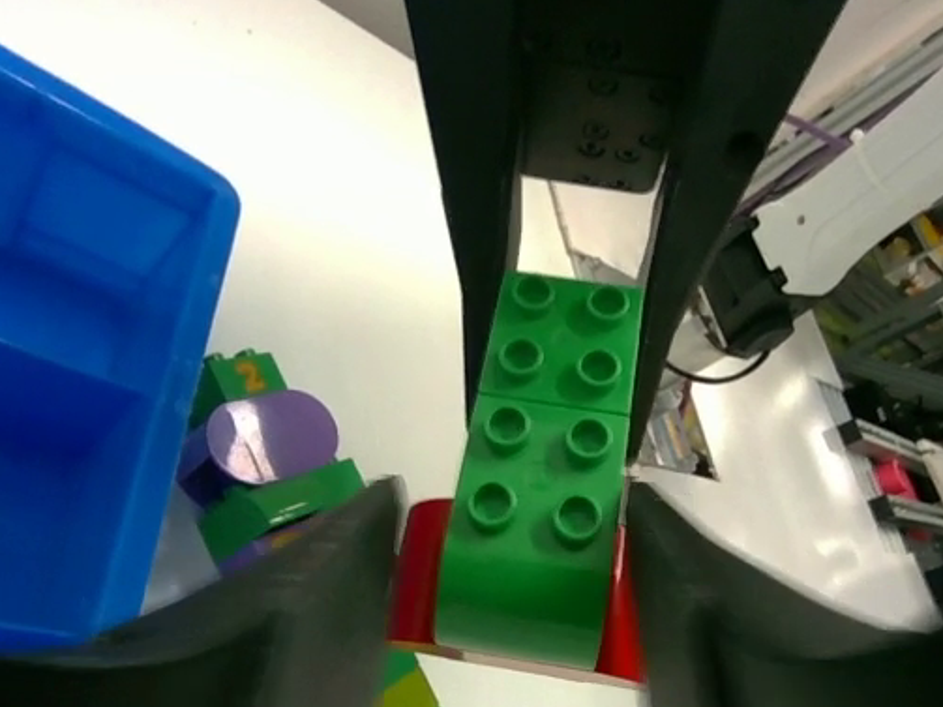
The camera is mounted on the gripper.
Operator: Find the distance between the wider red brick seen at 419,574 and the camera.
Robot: Approx. 15.5 cm
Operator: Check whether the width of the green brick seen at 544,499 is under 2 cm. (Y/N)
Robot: N
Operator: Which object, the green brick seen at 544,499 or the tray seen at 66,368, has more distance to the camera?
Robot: The tray
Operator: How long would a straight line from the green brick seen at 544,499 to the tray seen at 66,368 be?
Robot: Approx. 17.7 cm
